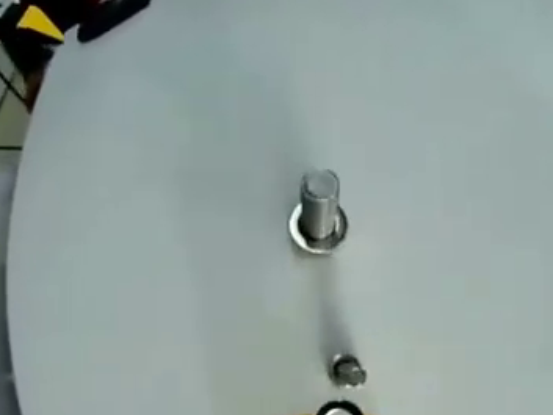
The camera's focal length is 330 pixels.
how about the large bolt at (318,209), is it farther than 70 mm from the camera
Yep
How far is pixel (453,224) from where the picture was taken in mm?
208 mm
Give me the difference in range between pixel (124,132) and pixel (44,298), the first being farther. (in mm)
58 mm
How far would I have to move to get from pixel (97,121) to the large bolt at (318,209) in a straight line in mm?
252 mm
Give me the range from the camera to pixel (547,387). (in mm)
148 mm
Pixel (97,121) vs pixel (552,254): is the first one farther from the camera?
Yep
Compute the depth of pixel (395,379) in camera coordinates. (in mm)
169 mm
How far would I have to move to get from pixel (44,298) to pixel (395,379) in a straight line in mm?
270 mm
